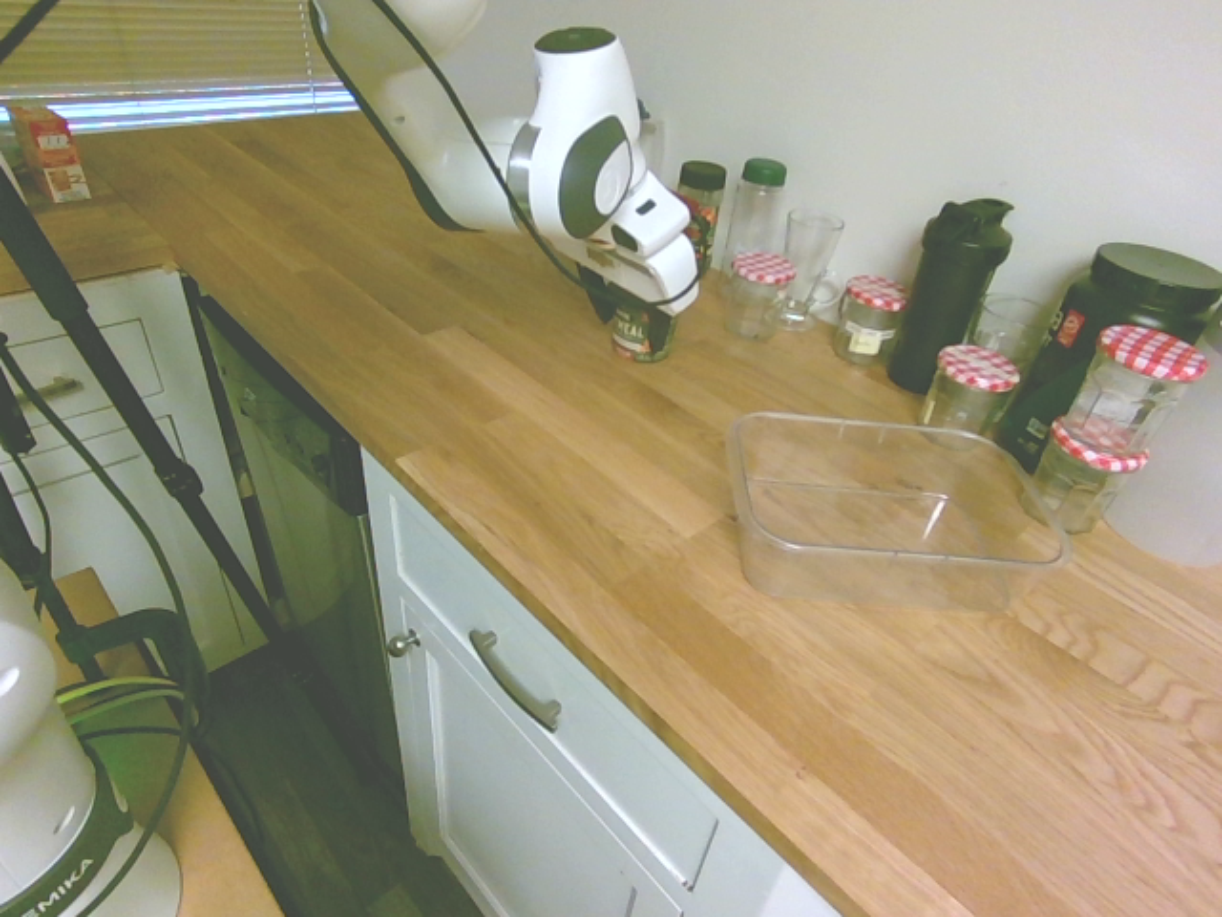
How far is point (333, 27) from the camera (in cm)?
43.6
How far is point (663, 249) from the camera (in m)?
0.705
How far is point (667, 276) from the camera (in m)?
0.708
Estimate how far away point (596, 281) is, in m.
0.850
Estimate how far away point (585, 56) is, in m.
0.586
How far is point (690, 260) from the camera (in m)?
0.719
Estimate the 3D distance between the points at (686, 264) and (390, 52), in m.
0.353
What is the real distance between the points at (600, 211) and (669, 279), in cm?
12.8
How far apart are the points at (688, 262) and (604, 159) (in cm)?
16.3
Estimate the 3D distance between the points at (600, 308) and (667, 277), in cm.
18.4
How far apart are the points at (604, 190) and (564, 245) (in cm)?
23.4
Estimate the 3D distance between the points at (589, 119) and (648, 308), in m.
0.240
